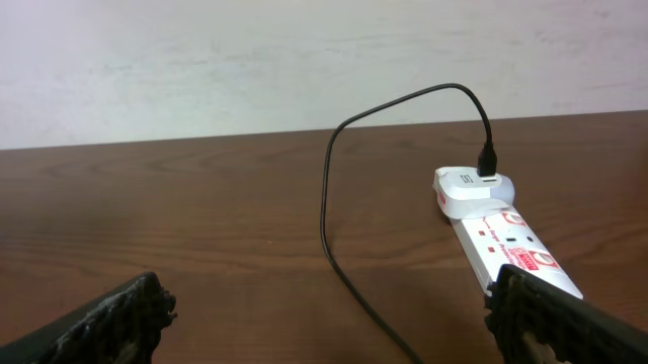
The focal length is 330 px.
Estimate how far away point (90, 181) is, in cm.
52.1
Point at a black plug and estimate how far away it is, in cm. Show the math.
Position in the image: (487, 161)
Edges: (487, 142), (487, 176)
Span in pixels = 176 - 142 = 34 px
Real span: about 3.5 cm
Depth = focal length * real span / span in pixels = 330 * 3.5 / 34 = 34.0 cm
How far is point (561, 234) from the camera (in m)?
0.33
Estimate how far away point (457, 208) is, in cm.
32.6
